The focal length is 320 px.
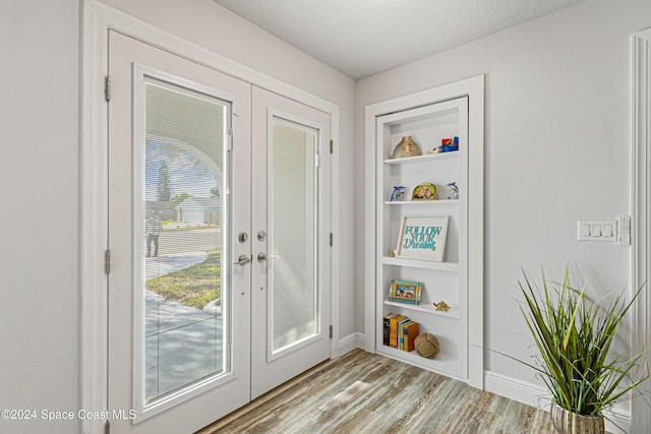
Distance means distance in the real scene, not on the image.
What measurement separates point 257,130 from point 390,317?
196 centimetres

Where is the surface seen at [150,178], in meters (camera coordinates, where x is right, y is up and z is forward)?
(-0.90, 0.20, 1.64)

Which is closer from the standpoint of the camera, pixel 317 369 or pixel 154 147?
pixel 154 147

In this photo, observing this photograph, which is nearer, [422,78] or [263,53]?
[263,53]

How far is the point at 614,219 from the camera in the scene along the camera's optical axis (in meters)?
1.82

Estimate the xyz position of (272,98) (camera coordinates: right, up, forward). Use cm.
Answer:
(-38, 84, 224)

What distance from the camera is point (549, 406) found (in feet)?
6.61

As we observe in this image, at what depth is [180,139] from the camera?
5.78 ft

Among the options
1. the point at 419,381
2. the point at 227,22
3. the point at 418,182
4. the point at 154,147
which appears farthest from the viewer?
the point at 418,182

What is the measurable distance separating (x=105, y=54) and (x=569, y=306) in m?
2.70

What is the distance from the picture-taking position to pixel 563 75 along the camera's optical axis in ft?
6.52

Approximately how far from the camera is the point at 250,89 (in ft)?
6.90

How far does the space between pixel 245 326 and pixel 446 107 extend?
7.13 ft

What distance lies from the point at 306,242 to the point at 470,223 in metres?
1.25

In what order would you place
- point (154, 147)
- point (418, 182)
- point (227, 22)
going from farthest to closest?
point (418, 182), point (227, 22), point (154, 147)

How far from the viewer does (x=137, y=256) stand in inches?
62.2

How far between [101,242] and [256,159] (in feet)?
3.35

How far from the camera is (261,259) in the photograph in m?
2.18

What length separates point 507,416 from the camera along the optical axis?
1.97 metres

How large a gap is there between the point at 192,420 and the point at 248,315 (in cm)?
62

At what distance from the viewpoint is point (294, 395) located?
2180mm

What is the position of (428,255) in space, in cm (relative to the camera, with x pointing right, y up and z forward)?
(86, -32, 265)
